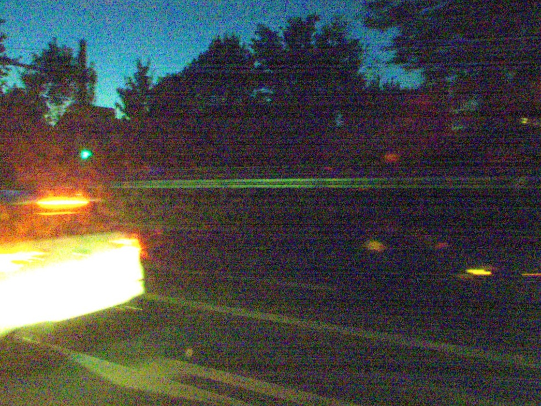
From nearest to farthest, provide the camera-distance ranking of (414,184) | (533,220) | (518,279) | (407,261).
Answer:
1. (518,279)
2. (407,261)
3. (533,220)
4. (414,184)

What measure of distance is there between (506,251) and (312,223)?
16.8ft

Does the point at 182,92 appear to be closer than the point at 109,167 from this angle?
No

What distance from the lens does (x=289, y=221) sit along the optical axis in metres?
14.8

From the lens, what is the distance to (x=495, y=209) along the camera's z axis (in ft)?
41.1

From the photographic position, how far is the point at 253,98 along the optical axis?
159ft

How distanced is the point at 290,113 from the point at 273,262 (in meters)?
35.9

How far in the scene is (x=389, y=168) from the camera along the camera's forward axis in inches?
690

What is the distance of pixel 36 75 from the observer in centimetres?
2801

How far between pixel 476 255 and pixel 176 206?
1105 cm

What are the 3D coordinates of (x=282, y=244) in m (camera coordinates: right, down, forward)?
(0.30, 1.02, 12.31)

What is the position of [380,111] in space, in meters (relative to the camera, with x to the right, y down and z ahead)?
(8.60, -6.91, 37.07)

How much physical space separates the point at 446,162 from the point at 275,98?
1201 inches

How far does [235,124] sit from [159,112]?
20.2 metres

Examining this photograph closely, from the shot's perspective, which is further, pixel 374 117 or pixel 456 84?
pixel 374 117

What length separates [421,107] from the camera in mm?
17174

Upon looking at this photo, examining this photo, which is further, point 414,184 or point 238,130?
point 238,130

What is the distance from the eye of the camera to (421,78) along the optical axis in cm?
1743

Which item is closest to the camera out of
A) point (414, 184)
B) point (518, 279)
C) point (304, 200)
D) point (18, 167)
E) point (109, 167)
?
point (518, 279)

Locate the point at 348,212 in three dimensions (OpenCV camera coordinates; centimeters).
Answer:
(237, 28, 1456)

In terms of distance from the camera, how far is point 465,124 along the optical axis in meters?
16.6

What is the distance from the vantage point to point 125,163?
24.3 m

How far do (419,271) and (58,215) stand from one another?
248 inches
